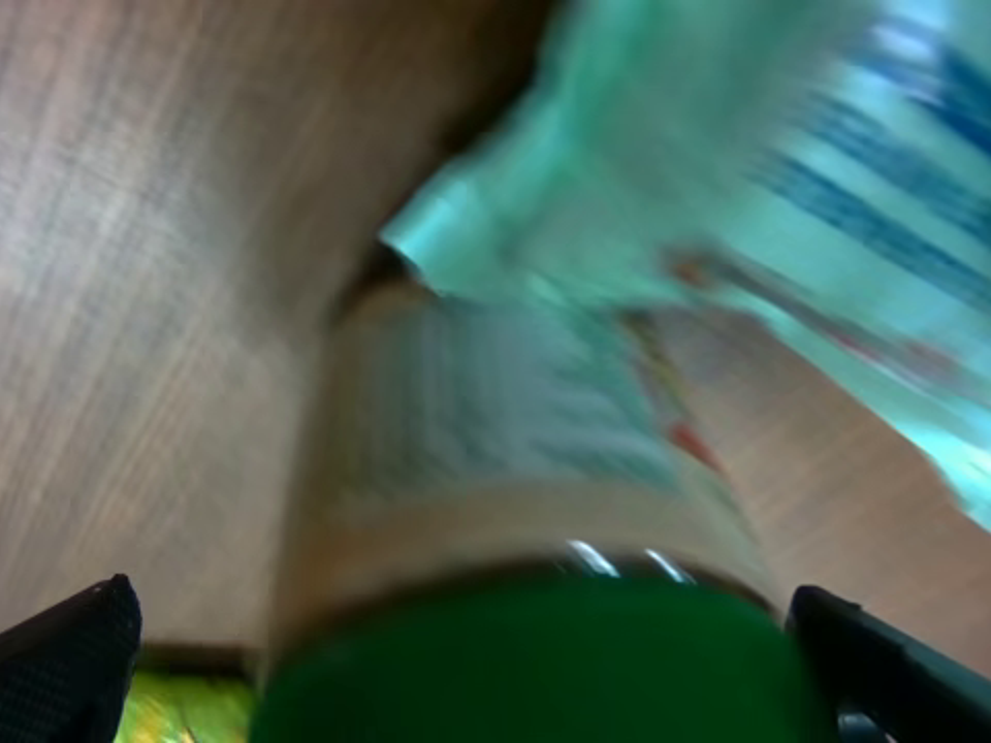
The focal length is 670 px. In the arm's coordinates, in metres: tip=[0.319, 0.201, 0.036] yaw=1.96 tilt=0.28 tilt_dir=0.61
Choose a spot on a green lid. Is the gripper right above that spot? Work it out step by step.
Green lid: at (560, 657)
Spot straight below the gripper: (445, 385)
Error right in the image ≈ 0.009 m
Error up in the image ≈ 0.027 m (measured parallel to the ground, though from here the point appears below the landing spot)
Image right, in the arm's axes = (cos(yaw), sin(yaw)) = (cos(1.96), sin(1.96)) = (-0.379, 0.925)
Image up, in the arm's axes = (-sin(yaw), cos(yaw)) = (-0.925, -0.379)
Move = error right * image right + error up * image up = 0.009 * (-0.379, 0.925) + 0.027 * (-0.925, -0.379) = (-0.028, -0.002) m
Target = tip + move = (0.319, 0.201) + (-0.028, -0.002) = (0.291, 0.199) m
Length of the move = sqrt((-0.028)^2 + (-0.002)^2) = 0.028 m
Lined up (within 0.02 m)? 0.028 >= 0.02, so no
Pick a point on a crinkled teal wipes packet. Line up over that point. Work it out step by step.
Crinkled teal wipes packet: at (812, 151)
Spot straight below the gripper: (445, 385)
Error right in the image ≈ 0.034 m
Error up in the image ≈ 0.063 m
Image right, in the arm's axes = (cos(yaw), sin(yaw)) = (cos(1.96), sin(1.96)) = (-0.379, 0.925)
Image up, in the arm's axes = (-sin(yaw), cos(yaw)) = (-0.925, -0.379)
Move = error right * image right + error up * image up = 0.034 * (-0.379, 0.925) + 0.063 * (-0.925, -0.379) = (-0.071, 0.008) m
Target = tip + move = (0.319, 0.201) + (-0.071, 0.008) = (0.248, 0.209) m
Length of the move = sqrt((-0.071)^2 + 0.008^2) = 0.071 m
Lined up to begin with (within 0.02 m)? 0.071 >= 0.02, so no
